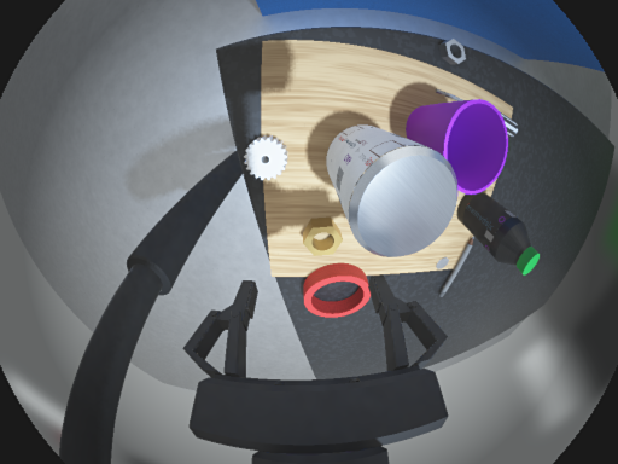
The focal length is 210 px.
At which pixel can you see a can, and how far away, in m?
(391, 190), 0.101 m

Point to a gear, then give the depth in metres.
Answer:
[266,150], 0.170 metres

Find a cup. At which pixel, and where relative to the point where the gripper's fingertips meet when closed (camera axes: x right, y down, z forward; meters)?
[466, 140], offset (0.153, -0.129, 0.002)

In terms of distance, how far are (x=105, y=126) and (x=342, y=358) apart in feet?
4.691

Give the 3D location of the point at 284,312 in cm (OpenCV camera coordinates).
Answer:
(-17.5, 56.7, 139.8)

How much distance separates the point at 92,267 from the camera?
1.133m

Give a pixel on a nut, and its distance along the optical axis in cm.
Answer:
(325, 243), 24.6 cm

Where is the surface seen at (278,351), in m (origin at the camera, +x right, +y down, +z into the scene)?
(-0.298, 1.150, 1.785)

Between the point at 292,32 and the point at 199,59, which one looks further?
the point at 199,59

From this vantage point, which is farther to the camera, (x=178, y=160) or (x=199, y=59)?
(x=178, y=160)

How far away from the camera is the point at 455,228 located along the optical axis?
0.255 m

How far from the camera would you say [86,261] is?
43.04 inches

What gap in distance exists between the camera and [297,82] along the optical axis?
0.508 ft

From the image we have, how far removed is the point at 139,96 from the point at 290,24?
2.332 feet

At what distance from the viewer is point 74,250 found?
3.351 feet

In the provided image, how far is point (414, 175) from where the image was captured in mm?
96

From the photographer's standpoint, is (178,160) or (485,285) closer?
(485,285)

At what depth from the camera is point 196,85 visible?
60.4 centimetres

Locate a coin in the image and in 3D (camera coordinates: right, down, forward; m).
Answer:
[442, 262], at (0.216, 0.050, 0.289)

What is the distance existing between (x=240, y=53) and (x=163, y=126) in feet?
2.767

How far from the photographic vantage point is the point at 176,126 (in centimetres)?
68.8

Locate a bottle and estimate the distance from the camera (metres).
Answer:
(497, 231), 0.164 metres

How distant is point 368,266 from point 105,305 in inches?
108.91
